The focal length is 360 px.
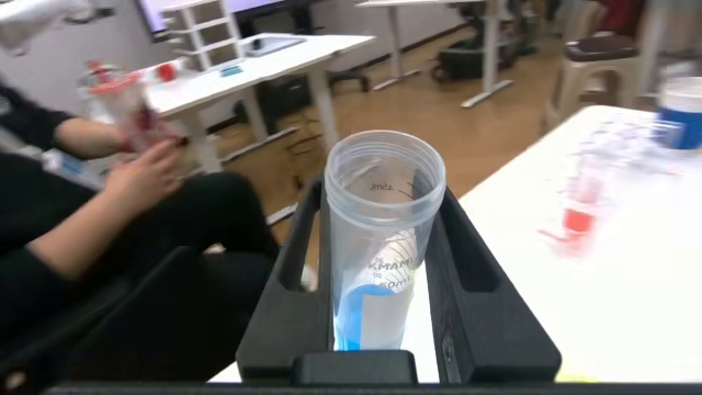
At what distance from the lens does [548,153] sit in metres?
0.576

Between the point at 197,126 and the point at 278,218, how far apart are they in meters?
0.605

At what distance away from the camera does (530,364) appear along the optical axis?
0.070 m

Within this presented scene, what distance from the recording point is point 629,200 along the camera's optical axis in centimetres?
45.5

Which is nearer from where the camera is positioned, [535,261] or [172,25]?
[535,261]

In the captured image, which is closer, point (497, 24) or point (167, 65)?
point (167, 65)

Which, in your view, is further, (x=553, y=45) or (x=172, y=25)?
(x=553, y=45)

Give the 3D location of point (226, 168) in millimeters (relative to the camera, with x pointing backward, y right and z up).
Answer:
(-2422, -809, 191)

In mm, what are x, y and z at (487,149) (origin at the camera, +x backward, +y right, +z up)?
(-2011, 812, 265)

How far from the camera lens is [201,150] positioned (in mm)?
1429

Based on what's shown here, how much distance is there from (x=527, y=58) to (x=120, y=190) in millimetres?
3517

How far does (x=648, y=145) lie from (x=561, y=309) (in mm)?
376

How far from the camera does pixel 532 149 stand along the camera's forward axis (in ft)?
1.954

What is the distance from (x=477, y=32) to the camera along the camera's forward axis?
296.0 centimetres

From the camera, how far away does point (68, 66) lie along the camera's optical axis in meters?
2.269

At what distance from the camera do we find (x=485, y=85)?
257.2 cm

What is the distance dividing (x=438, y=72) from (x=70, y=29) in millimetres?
2738

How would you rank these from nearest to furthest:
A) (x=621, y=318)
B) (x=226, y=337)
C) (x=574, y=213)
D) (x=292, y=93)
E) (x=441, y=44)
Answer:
(x=621, y=318) < (x=574, y=213) < (x=226, y=337) < (x=292, y=93) < (x=441, y=44)

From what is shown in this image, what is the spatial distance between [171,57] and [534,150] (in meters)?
2.722

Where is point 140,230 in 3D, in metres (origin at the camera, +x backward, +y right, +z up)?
(-0.583, -0.338, -0.057)

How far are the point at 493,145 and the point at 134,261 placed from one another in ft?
6.365

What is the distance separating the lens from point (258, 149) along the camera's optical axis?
2590mm

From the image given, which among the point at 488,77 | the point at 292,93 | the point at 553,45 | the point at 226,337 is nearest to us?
the point at 226,337
